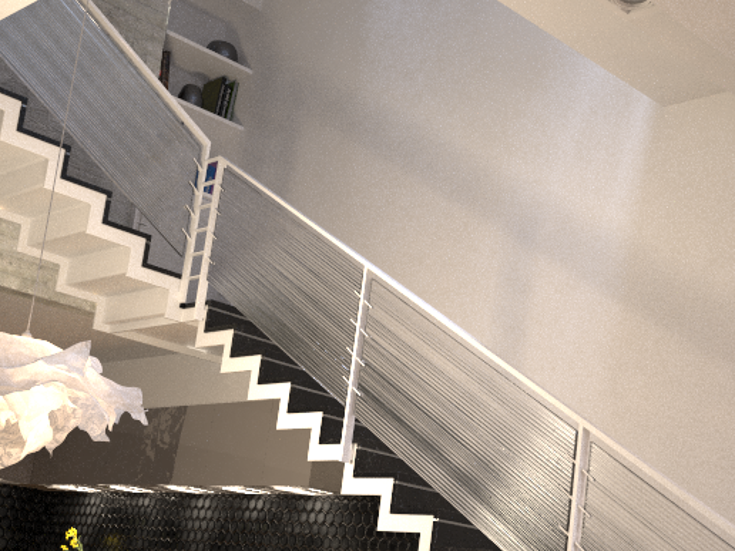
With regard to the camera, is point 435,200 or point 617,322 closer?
point 617,322

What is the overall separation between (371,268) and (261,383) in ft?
3.28

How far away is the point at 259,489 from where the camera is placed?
7717mm

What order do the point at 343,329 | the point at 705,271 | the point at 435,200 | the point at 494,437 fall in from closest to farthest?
the point at 494,437, the point at 705,271, the point at 343,329, the point at 435,200

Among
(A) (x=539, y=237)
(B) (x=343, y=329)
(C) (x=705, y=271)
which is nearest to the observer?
(C) (x=705, y=271)

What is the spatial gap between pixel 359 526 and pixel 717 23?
3.67 metres

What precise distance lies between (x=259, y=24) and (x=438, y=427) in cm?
480

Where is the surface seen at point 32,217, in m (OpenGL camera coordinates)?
(-2.04, 0.35, -7.92)

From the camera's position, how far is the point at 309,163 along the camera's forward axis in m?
8.66

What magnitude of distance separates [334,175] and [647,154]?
256 cm

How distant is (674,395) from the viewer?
591 centimetres

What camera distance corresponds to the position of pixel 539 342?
6656 mm

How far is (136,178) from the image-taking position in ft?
24.5

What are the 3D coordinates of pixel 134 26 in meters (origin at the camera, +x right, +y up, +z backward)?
(-1.53, 1.64, -8.67)

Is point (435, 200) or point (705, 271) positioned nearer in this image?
point (705, 271)

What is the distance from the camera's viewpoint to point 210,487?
7.98 m

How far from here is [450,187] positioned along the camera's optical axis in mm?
7525

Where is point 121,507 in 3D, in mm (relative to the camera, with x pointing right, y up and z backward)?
(-1781, -1688, -9210)

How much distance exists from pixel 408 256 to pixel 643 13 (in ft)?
9.29

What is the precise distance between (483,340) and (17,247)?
2.95 metres

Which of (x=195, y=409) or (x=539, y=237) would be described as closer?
(x=539, y=237)

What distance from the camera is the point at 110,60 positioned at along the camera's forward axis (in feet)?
24.5

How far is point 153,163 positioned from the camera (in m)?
7.57
